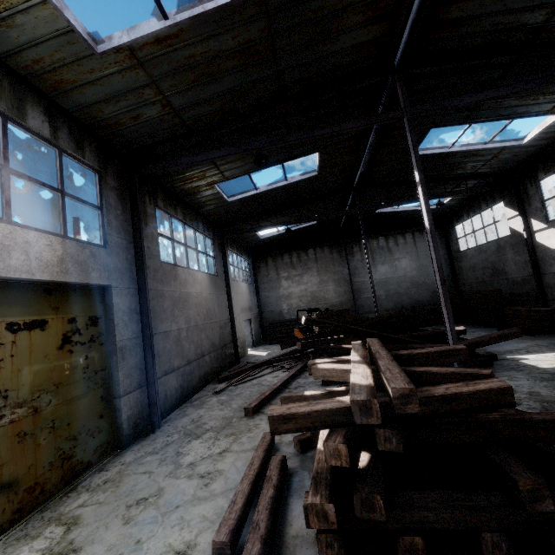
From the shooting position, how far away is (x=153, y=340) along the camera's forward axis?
307 inches

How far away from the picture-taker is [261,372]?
1235 cm

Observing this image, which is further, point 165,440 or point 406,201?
point 406,201

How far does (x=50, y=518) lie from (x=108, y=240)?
547 centimetres

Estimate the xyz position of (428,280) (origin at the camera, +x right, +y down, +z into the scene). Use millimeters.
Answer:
(12048, 242, 22094)

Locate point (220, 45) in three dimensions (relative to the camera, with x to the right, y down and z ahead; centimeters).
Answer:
(-118, -483, 577)

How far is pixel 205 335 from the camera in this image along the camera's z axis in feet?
39.3

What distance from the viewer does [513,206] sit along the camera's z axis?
48.5 ft

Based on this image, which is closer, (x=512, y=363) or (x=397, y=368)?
(x=397, y=368)

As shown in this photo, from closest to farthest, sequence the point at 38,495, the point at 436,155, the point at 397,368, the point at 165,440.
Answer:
1. the point at 397,368
2. the point at 38,495
3. the point at 165,440
4. the point at 436,155

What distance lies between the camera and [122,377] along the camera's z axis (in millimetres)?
6766

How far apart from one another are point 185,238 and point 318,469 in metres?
10.3

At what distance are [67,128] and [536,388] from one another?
12.5 metres

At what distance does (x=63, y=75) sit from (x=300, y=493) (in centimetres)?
875

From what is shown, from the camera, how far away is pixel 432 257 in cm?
704

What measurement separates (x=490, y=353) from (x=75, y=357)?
469 inches

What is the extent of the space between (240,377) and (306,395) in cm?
666

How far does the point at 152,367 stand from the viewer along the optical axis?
25.1 ft

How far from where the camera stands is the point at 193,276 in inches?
463

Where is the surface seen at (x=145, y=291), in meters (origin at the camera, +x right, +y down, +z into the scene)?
(-3.75, 0.41, 7.87)

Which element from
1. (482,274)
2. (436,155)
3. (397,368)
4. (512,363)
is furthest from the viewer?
(482,274)

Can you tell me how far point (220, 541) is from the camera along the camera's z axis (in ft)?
10.4

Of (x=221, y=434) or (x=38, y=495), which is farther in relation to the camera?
(x=221, y=434)
